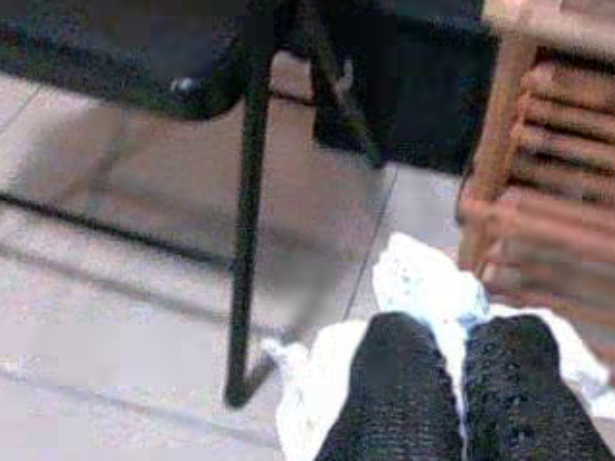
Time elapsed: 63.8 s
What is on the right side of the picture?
It is a wooden piece with horizontal slats.
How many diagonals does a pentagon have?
A pentagon has five diagonals.
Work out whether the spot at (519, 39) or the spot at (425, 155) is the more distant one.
the spot at (425, 155)
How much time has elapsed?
The elapsed time is 63.8 s.
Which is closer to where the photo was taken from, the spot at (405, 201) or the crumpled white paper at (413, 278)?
the crumpled white paper at (413, 278)
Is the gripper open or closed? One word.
Closed
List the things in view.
Black metal-legged chair, slatted wooden furniture, crumpled white material, tiled floor, dark gripper fingers
